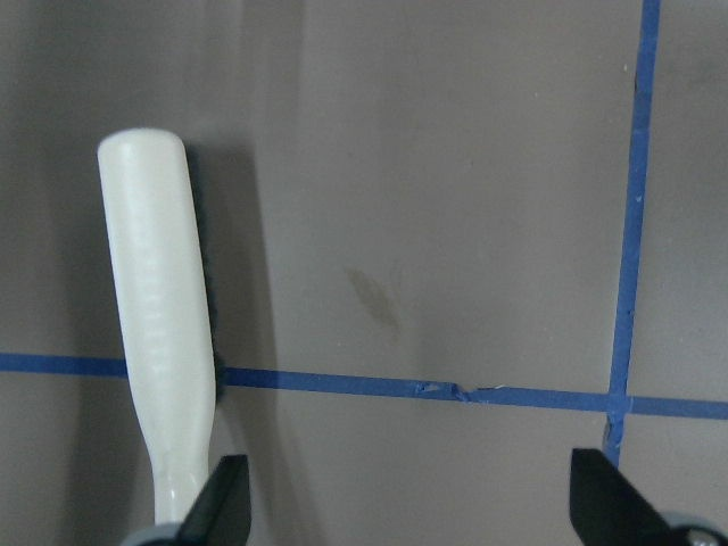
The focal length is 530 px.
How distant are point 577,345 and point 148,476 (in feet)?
0.788

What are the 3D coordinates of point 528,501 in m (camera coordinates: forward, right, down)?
(0.286, 0.088, 0.123)

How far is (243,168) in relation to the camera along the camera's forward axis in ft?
0.921

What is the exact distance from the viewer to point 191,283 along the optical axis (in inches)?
9.08

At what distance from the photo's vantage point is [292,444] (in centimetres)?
28.4

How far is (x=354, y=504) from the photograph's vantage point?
0.285 metres

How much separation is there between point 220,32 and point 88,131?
8.8 cm

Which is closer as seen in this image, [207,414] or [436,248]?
[207,414]

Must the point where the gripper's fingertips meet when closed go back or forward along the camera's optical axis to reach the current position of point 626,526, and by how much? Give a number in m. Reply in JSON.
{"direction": "back", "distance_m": 0.047}

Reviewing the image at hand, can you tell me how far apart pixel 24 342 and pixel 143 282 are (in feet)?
0.353

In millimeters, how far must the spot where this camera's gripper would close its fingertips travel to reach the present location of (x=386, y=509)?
143

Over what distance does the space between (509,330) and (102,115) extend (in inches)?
9.63

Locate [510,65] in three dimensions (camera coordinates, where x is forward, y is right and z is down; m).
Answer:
(0.281, 0.076, -0.110)

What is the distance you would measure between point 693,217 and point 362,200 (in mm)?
178

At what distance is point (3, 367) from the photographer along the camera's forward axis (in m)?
0.282

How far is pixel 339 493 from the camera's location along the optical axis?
0.285 m

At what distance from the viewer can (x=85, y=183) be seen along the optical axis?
0.922 feet

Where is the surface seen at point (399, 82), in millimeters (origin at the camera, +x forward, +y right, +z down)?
(280, 18, -101)

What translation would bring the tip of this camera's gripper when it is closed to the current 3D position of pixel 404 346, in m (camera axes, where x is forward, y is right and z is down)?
(0.123, 0.009, -0.018)

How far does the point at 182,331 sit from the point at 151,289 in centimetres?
2.2

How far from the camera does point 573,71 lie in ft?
0.921

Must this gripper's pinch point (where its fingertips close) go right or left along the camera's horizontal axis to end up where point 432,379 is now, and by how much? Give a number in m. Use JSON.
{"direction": "right", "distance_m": 0.024}

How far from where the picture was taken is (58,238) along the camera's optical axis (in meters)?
0.281

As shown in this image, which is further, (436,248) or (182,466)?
(436,248)

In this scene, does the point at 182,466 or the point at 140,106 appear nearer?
the point at 182,466
